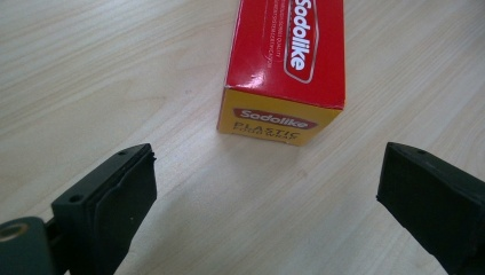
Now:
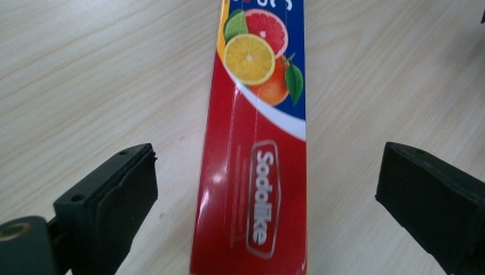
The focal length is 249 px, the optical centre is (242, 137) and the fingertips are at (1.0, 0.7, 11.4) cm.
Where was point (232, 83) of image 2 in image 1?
out of view
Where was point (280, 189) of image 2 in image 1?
[318, 30]
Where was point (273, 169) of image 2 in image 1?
[311, 12]
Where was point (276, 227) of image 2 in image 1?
[313, 60]
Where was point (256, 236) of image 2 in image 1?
[294, 63]
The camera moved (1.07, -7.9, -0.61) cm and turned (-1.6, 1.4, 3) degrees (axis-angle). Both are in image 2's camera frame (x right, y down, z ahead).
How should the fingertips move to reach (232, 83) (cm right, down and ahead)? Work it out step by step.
In image 1: out of view, so can't triangulate
Depth by eye: about 13.2 cm
Right of the camera = (x - centre x) * depth / focal length = (232 - 242) * 13.2 / 249 = -0.5 cm
Down from the camera = (y - centre y) * depth / focal length = (83 - 137) * 13.2 / 249 = -2.9 cm
Offset = (right, down, depth) - fingertips = (-0.5, -2.9, 13.2) - (1.0, 0.7, 11.4) = (-1.5, -3.6, 1.8) cm
Between the fingers? no
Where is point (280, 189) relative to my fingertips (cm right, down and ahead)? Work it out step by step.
In image 1: (318, 30)
Lens distortion: small
Corrected for the turn = (318, 30) rotated by (1.6, -1.4, -3) degrees = (306, 19)
Disparity in y = 19 - 189 = -170 px
Pixels from centre = 19 - 137 = -118 px
Depth = (focal length * move down - pixels from centre * move ahead) / disparity = (249 * (-7.9) - (-118) * (-0.61)) / (-170) = (-1967.1 - 71.98) / (-170) = -2039.08 / (-170) = 12.0 cm
Right of the camera = (x - centre x) * depth / focal length = (280 - 242) * 12.0 / 249 = 1.8 cm
Down from the camera = (y - centre y) * depth / focal length = (189 - 137) * 12.0 / 249 = 2.5 cm
Offset = (right, down, depth) - fingertips = (1.8, 2.5, 12.0) - (1.0, 0.7, 11.4) = (0.8, 1.8, 0.6) cm
Between the fingers? no
